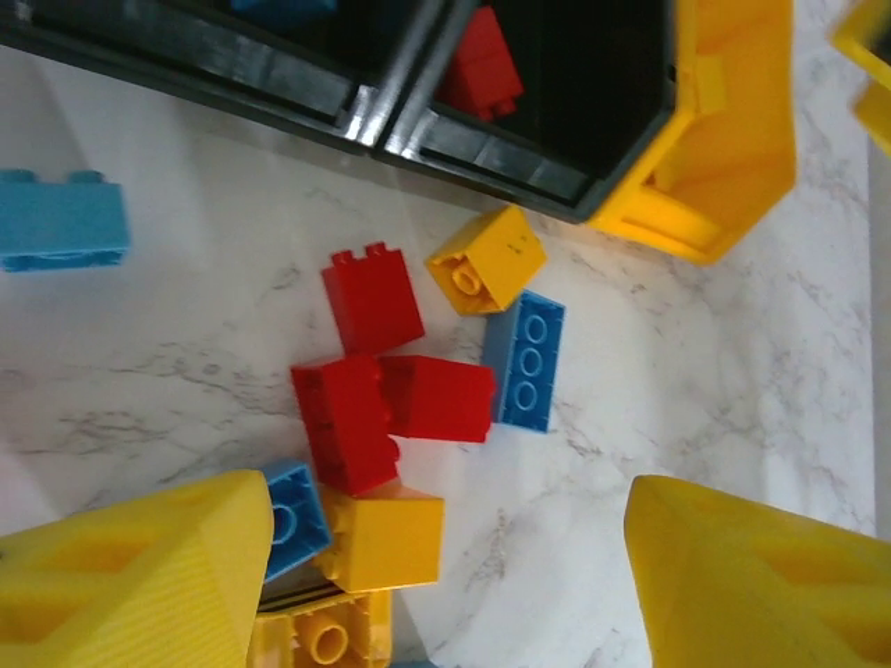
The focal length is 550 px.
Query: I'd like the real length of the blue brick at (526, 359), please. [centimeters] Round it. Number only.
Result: 6
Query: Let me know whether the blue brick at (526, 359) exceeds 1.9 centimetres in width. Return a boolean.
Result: true
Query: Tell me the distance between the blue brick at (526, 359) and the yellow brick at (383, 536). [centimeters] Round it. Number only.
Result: 11
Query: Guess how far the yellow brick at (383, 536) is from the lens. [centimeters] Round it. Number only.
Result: 20
